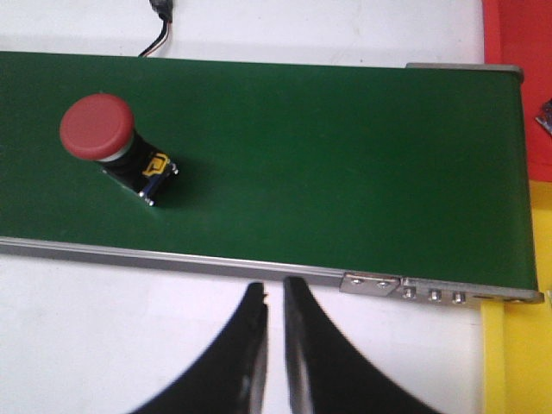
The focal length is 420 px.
> Up or down, and how much, to bring the fingers in line with the yellow tray at <517, 359> in the wrist camera picture? Reply in plain English.
I'd say 0.136 meters down.
> Up or down, and how much, to bring the fingers in line with the red tray at <521, 35> in the wrist camera picture? Reply in plain English.
I'd say 0.072 meters up.
> Is the red tray at <521, 35> still farther away than 0.16 meters along the line the tool tip is pointing? (Y/N)
Y
> What advance is still needed to bring the fingertips level with the yellow tray at <517, 359>? Reply in plain English.
Approximately 0.139 meters.
> sideways offset the yellow tray at <517, 359> vs gripper
Reply in plain English.
From here, 0.163 meters right.
> The gripper needs to line up with the red tray at <521, 35>; what side-to-side move does that take? Reply in plain English.
Should be 0.215 meters right.
